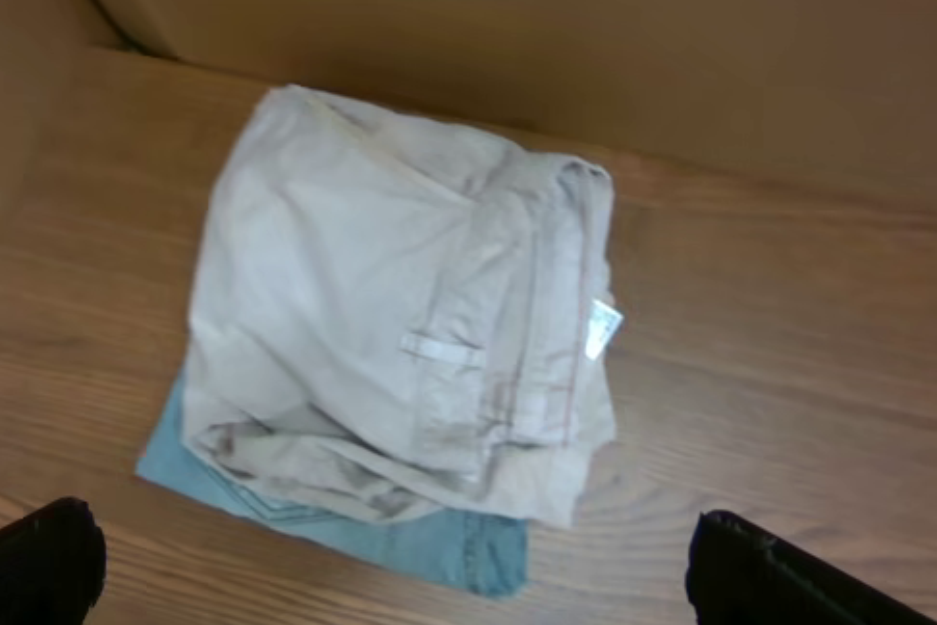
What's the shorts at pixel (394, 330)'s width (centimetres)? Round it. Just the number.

29

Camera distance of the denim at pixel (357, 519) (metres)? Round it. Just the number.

0.39

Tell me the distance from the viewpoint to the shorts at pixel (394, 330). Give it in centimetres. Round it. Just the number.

40

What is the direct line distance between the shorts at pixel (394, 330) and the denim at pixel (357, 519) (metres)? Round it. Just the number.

0.12

